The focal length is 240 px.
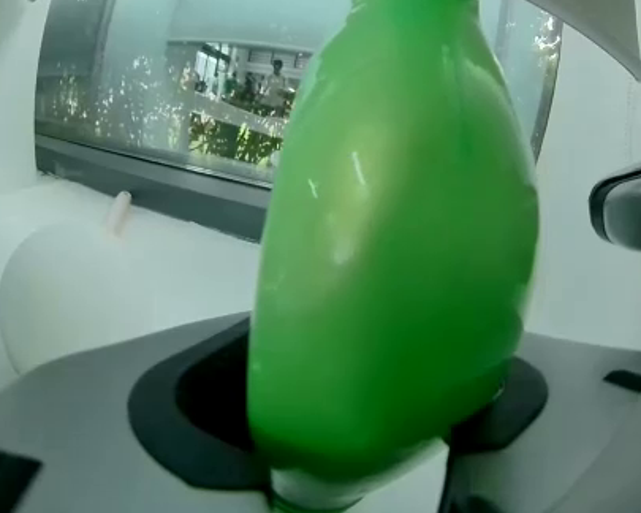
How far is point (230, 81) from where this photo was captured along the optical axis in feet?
1.444

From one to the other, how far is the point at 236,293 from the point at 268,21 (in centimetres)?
55.8

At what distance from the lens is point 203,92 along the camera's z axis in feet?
1.502

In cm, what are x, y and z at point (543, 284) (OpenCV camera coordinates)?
(33.9, 6.3, 28.9)

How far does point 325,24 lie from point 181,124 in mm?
423

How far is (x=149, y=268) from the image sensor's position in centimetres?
26.1

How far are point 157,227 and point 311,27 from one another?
49.5cm

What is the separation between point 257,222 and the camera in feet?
1.053

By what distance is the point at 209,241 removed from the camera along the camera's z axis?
31.2cm

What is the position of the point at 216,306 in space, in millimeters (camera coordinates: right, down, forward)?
(-109, 55, 250)

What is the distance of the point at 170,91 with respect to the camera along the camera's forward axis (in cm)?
45.5

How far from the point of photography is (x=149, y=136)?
50.9 centimetres

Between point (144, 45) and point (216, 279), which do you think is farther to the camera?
point (144, 45)

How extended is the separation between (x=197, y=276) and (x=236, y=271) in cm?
4.6

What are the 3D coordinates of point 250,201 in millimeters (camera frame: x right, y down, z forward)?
(-98, -73, 322)

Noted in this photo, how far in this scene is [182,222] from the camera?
32.7 cm

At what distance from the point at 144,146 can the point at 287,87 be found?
41.4cm

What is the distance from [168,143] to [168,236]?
38.8 centimetres

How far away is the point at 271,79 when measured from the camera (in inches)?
17.10
